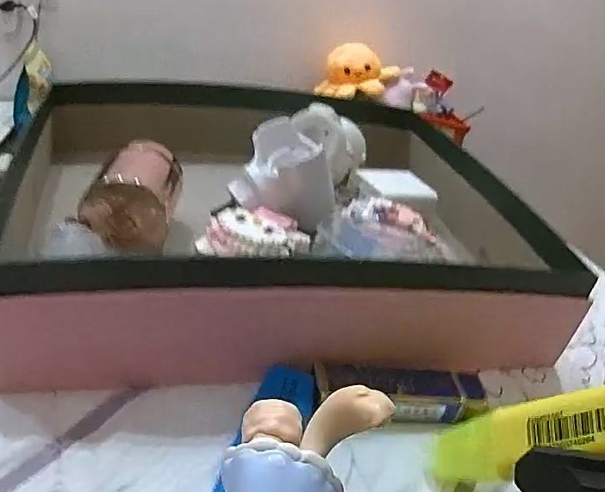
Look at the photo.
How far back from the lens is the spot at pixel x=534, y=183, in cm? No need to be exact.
I'd say 168 cm.

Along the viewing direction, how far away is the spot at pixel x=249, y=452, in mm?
Depth: 109 mm.

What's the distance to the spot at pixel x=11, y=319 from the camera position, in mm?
Looks like 162 mm.

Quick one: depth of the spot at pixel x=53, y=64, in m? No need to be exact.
Close to 1.23 m.

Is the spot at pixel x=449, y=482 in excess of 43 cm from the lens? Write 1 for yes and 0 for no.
0

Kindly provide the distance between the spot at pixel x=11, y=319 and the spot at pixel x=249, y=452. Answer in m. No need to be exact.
Around 0.11 m.

